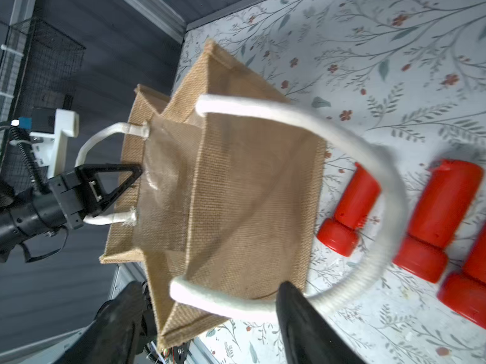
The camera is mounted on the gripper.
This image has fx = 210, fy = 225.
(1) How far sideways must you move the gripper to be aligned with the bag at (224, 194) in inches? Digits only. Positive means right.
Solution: +0.3
